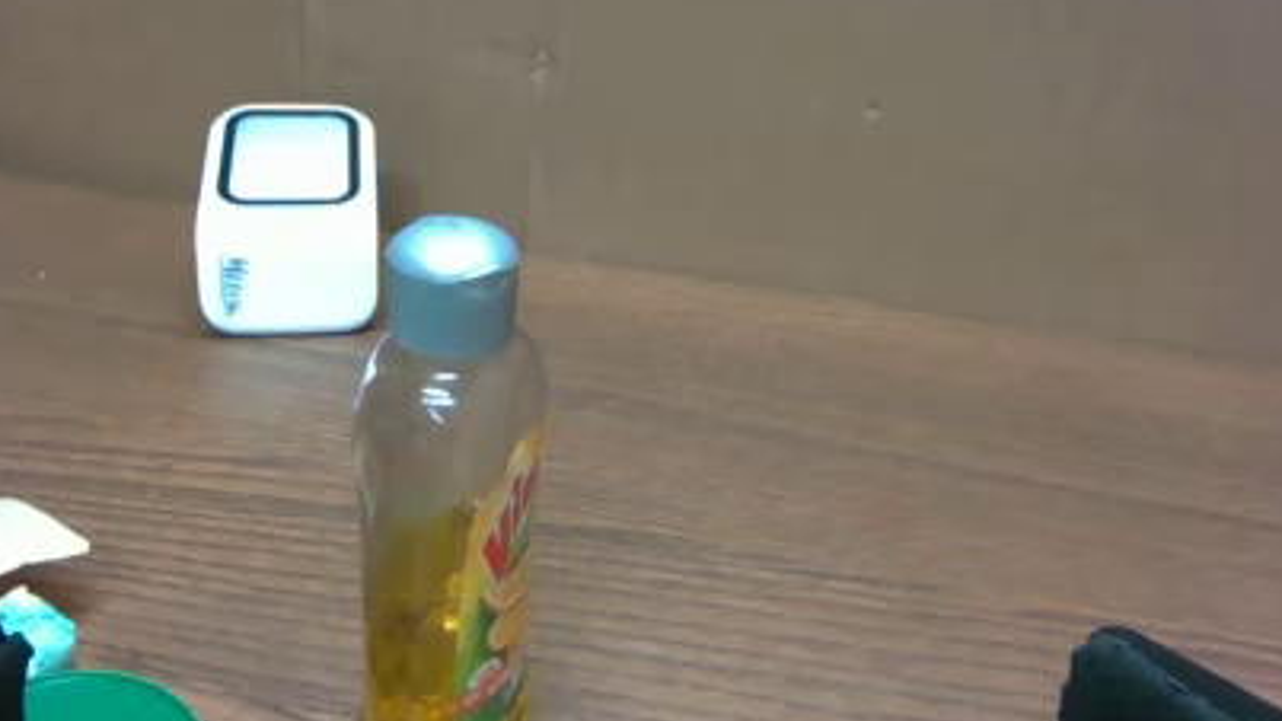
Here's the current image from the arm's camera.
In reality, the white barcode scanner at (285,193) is 8.7 centimeters wide.
